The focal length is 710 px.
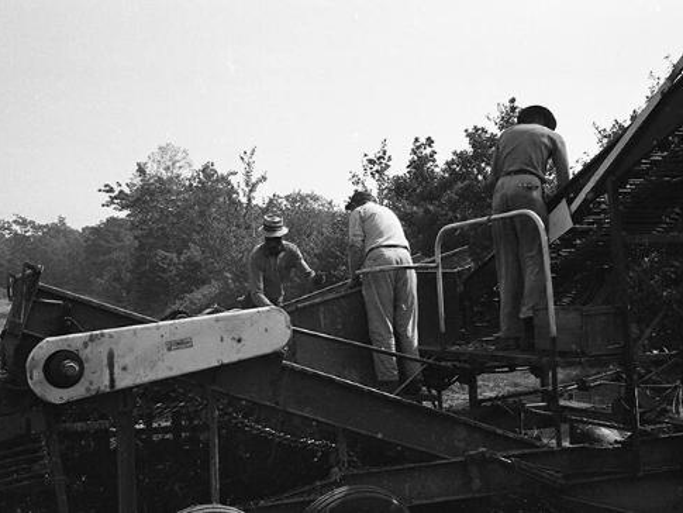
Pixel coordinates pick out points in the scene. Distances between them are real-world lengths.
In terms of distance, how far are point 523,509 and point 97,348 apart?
9.30ft

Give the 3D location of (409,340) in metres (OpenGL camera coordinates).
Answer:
(0.60, -0.75, -6.34)

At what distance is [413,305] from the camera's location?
6455 millimetres

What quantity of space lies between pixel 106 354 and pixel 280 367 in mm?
991

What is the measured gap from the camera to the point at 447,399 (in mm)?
12631

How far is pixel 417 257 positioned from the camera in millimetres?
8331

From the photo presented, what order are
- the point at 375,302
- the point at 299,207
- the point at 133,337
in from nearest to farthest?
1. the point at 133,337
2. the point at 375,302
3. the point at 299,207

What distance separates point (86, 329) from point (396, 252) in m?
3.35

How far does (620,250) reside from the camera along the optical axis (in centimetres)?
438

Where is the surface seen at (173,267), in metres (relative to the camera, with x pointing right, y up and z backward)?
(-11.49, -0.72, -48.21)

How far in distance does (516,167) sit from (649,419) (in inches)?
83.8

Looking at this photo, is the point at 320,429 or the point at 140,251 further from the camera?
the point at 140,251

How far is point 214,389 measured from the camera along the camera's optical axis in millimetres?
3914

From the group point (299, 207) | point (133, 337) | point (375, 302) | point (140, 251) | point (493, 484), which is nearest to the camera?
point (133, 337)

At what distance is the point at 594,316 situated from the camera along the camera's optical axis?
4.56 m

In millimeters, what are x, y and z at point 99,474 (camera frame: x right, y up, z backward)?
(-1747, -1570, -5055)

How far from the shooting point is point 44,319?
3748 mm

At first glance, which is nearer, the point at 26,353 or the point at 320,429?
the point at 26,353

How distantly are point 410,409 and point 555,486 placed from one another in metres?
0.99

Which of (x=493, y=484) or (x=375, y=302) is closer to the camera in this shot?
(x=493, y=484)

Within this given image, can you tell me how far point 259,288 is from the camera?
776 centimetres

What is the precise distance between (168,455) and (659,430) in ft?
12.4

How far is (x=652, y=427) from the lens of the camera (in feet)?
18.6
